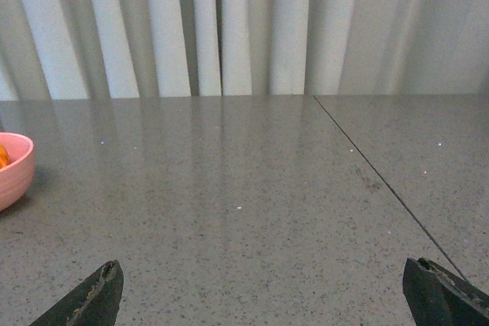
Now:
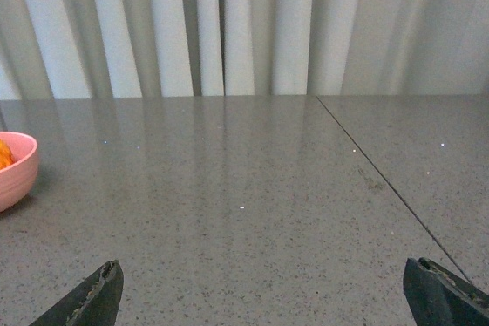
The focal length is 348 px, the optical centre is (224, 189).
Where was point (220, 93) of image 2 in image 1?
[218, 93]
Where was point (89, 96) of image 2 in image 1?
[86, 96]
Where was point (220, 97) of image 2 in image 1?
[217, 97]
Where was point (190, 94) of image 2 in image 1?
[187, 94]
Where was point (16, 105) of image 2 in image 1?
[13, 106]
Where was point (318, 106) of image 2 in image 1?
[316, 106]
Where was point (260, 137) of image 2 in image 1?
[257, 137]
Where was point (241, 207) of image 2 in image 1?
[239, 207]
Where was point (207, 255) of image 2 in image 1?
[204, 256]
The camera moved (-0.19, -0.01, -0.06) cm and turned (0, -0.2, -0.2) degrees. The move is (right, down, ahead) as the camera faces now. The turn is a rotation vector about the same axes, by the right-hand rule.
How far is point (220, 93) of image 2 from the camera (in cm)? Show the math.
In image 1: (218, 93)
Lens distortion: small
Without the rotation = (218, 93) rotated by (0, 0.2, 0.2) degrees = (220, 93)
Parallax in x = 220 − 220 = 0 px, too small to triangulate
Depth by eye ≈ 69.5 cm
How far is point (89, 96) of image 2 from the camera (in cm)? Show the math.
In image 1: (86, 96)
Lens distortion: small
Without the rotation = (86, 96) rotated by (0, 0.2, 0.2) degrees = (88, 96)
Parallax in x = 88 − 89 = -1 px, too small to triangulate
Depth by eye ≈ 69.8 cm
